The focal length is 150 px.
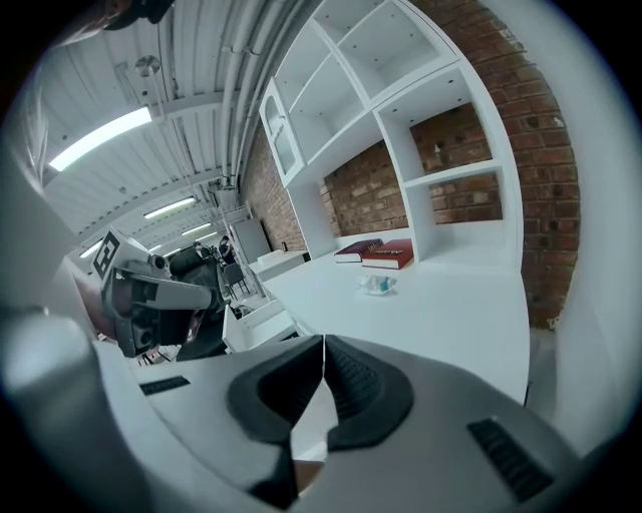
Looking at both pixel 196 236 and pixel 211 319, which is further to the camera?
pixel 196 236

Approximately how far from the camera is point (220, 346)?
2.829ft

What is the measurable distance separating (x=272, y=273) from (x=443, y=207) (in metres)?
1.411

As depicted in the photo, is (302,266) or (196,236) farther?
(196,236)

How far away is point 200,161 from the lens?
2.145 meters

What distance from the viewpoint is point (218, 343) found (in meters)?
0.880

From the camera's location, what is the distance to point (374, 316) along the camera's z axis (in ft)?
1.001

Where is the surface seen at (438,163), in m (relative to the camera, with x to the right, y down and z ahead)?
(0.468, -0.401, 0.470)

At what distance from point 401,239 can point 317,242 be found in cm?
56.4

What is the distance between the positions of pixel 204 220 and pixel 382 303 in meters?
5.073

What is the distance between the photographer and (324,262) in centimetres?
87.3

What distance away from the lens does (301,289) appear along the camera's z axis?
0.582 m

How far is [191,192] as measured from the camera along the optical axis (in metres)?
2.782

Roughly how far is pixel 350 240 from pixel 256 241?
7.594 ft

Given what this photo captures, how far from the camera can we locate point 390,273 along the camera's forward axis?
0.469m

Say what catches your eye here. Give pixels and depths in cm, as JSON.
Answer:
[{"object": "pale wad", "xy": [380, 286], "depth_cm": 37.2}]

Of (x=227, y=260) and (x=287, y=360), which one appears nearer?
(x=287, y=360)

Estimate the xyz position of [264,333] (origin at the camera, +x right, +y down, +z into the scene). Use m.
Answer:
(-0.310, 0.369, 0.709)
